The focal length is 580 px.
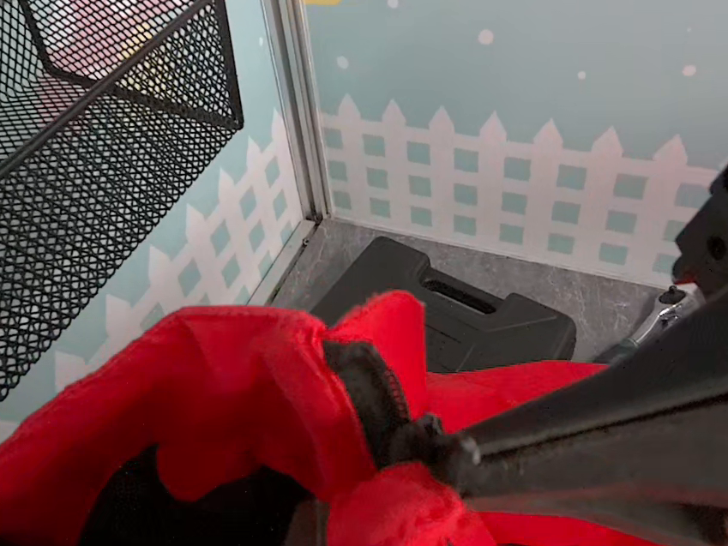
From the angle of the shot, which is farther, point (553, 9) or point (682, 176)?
point (682, 176)

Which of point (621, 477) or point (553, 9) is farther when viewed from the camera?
point (553, 9)

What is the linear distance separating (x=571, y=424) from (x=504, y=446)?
1.3 centimetres

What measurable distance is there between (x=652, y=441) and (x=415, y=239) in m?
0.682

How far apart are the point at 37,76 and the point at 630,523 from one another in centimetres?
38.9

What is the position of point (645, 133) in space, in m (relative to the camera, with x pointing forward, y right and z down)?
(0.588, 0.284, -0.136)

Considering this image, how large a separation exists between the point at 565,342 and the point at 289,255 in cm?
37.2

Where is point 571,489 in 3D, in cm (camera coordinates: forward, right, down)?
(11.2, 3.8, 3.6)

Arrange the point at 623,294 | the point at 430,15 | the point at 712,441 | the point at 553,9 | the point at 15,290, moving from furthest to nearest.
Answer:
the point at 623,294 > the point at 430,15 > the point at 553,9 > the point at 15,290 > the point at 712,441

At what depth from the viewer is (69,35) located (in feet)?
1.094

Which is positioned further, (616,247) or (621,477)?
(616,247)

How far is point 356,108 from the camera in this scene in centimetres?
69.9

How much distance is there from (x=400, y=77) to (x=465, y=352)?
0.989 feet

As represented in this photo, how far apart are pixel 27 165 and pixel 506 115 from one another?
533 millimetres

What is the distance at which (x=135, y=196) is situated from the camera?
0.258 meters

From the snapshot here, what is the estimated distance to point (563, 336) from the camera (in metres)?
0.546

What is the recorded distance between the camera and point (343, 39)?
0.642 meters

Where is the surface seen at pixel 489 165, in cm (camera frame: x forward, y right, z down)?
(68.3, 14.7, -12.3)

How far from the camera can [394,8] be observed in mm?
594

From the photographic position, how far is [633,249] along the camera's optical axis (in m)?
0.687

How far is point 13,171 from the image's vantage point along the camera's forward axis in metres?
0.186

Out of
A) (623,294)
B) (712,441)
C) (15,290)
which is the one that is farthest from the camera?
(623,294)

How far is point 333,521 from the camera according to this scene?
0.087 meters
